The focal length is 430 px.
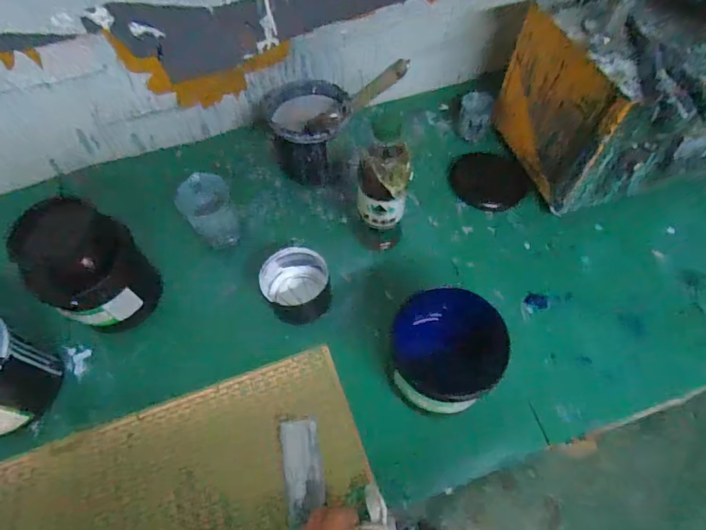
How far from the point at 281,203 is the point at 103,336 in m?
0.313

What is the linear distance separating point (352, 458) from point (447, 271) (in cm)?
28.3

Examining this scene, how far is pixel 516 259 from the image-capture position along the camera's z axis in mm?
640

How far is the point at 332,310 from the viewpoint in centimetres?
60.3

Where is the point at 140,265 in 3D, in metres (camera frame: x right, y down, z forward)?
(-0.280, 0.000, 0.565)

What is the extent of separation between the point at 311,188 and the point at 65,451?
485mm

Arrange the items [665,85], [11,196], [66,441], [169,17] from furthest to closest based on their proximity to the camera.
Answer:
[11,196] → [169,17] → [66,441] → [665,85]

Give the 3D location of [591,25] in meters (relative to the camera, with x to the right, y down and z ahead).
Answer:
(0.293, -0.294, 0.527)

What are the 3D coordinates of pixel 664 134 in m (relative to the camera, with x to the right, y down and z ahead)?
(0.403, -0.168, 0.556)

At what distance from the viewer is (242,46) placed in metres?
0.673

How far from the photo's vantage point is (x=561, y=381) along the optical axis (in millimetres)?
542

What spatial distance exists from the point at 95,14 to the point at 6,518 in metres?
0.629

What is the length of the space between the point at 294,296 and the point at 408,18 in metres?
0.493

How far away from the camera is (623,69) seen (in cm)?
49.7

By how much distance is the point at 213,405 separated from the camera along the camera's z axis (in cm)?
53.4

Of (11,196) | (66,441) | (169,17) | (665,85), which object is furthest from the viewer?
(11,196)

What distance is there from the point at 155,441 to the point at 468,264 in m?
0.475

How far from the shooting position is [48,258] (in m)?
0.480

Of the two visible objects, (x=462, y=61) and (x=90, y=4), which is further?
(x=462, y=61)

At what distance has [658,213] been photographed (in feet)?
2.239

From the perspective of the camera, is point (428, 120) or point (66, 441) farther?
point (428, 120)

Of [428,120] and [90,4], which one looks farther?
[428,120]

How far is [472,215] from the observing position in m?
0.686
